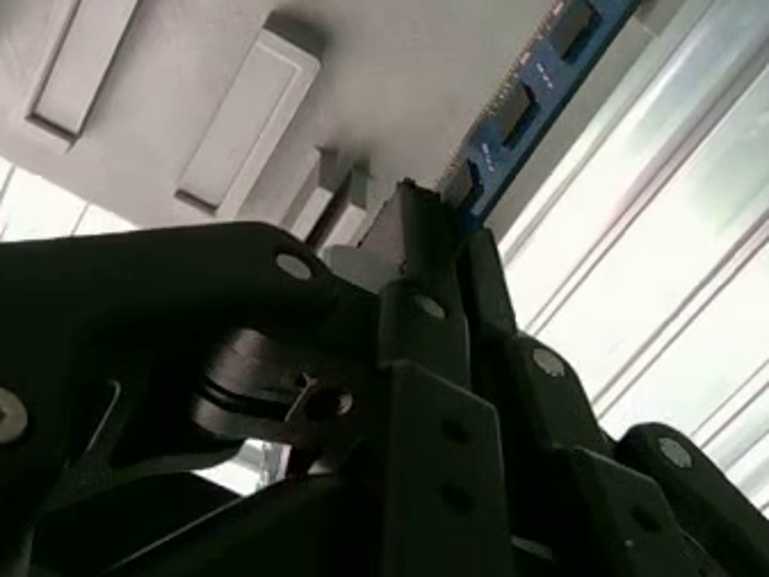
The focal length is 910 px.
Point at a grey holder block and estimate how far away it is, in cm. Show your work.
Position in the image: (92, 12)
Edge pixels: (54, 17), (119, 45)
Apparent size = sqrt((119 - 54)**2 + (45 - 17)**2) = 71 px
Physical size ~ 1.7 cm
Depth = focal length * physical size / apparent size = 910 * 1.7 / 71 = 21.8 cm
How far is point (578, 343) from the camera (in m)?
0.29
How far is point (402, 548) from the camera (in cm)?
7.7
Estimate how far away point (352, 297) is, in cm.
12.5
